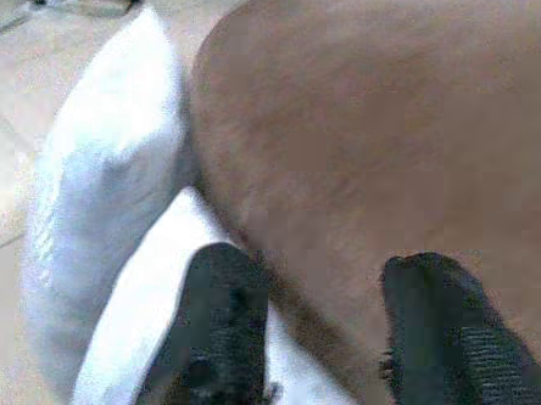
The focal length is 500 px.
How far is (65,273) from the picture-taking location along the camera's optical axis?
395mm

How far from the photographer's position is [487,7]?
40.2 centimetres

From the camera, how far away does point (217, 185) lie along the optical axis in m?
0.309

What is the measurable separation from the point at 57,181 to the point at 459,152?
10.62 inches

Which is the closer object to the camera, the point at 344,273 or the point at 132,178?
the point at 344,273

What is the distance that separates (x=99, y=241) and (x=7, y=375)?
0.361 metres

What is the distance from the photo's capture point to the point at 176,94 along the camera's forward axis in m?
0.419

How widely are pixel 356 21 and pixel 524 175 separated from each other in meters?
0.199

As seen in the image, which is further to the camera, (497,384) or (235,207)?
(235,207)

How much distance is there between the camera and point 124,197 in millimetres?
340

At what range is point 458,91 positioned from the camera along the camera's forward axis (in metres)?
0.290

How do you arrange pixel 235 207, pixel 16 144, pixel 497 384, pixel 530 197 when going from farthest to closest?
pixel 16 144 > pixel 235 207 > pixel 530 197 > pixel 497 384

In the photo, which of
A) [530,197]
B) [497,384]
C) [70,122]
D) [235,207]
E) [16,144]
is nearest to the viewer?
[497,384]

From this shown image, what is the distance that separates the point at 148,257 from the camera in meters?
0.310

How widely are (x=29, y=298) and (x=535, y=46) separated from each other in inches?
17.99

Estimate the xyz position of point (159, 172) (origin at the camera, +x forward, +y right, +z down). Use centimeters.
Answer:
(35.1, -7.8, -2.1)

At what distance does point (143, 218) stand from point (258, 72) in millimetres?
132

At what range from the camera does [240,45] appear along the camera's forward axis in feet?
1.299

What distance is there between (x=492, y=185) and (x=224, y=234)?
158 millimetres

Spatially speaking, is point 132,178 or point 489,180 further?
point 132,178

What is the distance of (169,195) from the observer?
36.9cm

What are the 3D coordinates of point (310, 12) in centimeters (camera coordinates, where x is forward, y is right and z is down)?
(41.3, 3.3, -15.7)

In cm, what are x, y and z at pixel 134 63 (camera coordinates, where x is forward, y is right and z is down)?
(41.6, -11.2, -11.4)
